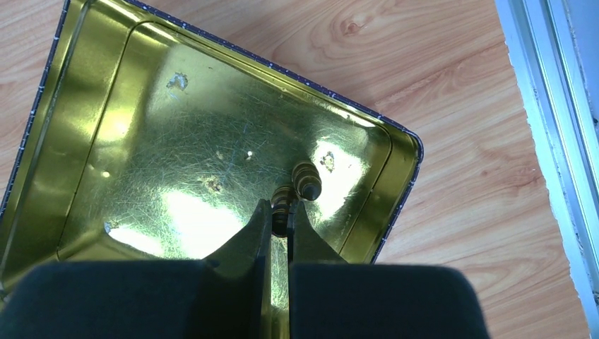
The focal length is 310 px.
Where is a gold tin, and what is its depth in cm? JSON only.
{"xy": [175, 126], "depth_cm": 18.2}
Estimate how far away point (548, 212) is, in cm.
19.6
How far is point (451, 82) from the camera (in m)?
0.183
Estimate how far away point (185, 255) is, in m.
0.198
